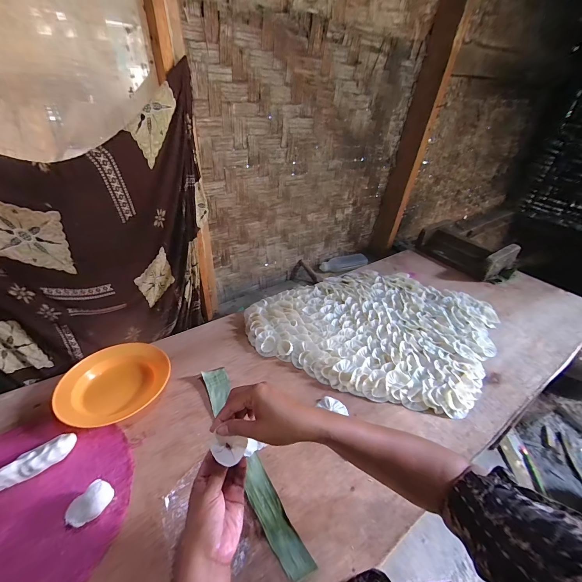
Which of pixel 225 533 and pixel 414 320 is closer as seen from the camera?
pixel 225 533

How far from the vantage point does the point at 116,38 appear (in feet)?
1.660

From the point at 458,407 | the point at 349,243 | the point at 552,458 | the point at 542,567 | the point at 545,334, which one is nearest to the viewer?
the point at 542,567

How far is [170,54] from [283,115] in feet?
1.145

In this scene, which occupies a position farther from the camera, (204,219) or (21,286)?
(204,219)

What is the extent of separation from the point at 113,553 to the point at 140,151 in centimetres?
67.8

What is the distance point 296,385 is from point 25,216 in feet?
2.067

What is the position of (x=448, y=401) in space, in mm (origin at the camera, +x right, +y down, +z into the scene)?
(358, 251, 635)

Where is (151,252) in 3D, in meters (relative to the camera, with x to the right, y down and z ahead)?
(-0.329, -0.090, 0.655)

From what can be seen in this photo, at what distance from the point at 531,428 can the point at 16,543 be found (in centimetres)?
212.4

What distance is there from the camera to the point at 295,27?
0.679 metres

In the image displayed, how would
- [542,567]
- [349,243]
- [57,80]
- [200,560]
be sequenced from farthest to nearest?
[349,243], [57,80], [200,560], [542,567]

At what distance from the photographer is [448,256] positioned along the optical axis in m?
1.155

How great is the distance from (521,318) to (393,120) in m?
0.799

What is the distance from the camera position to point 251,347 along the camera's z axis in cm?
75.6

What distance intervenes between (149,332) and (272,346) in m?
0.342

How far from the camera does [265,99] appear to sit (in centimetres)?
74.2

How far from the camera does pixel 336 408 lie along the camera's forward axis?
0.633m

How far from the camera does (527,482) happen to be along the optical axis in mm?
1332

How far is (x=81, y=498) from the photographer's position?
1.421ft

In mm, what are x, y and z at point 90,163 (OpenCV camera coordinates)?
(-368, -234, 510)

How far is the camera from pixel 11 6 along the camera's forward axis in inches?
17.22

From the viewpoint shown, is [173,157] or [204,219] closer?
[173,157]
